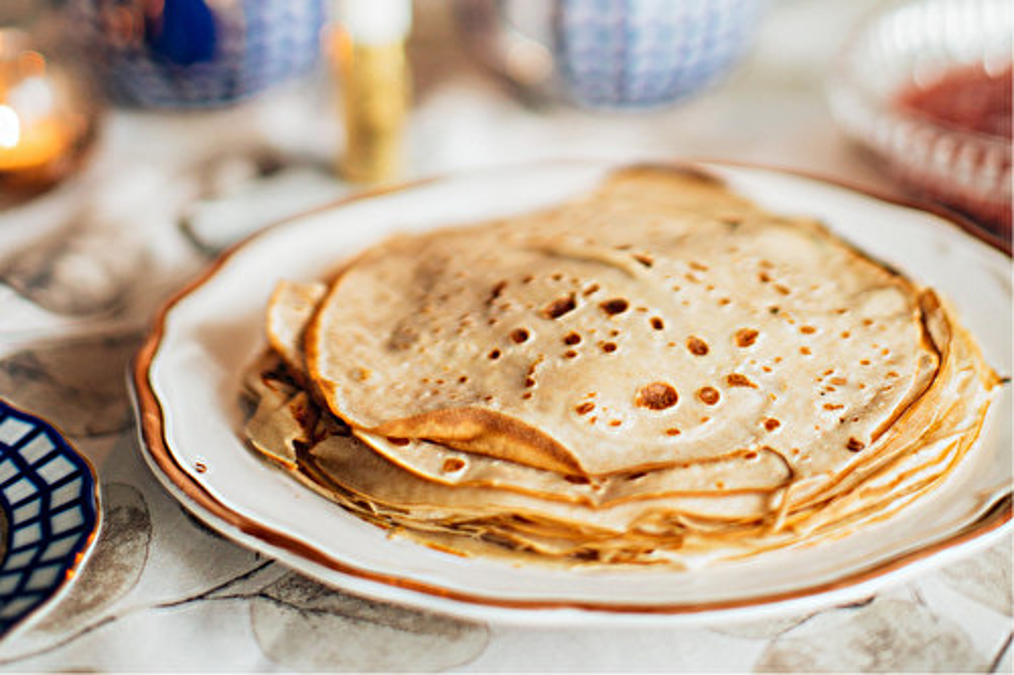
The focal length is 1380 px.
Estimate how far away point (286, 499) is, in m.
0.374
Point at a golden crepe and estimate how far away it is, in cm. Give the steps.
Pixel: (619, 382)
Edges: (248, 382), (996, 382)
Size in the image = 996 - 248 = 748 px
Physical size ≈ 21.5 cm
Depth = focal length · physical size / size in the image = 1380 · 21.5 / 748 = 39.7 cm
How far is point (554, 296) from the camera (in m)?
0.426
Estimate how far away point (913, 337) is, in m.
0.412
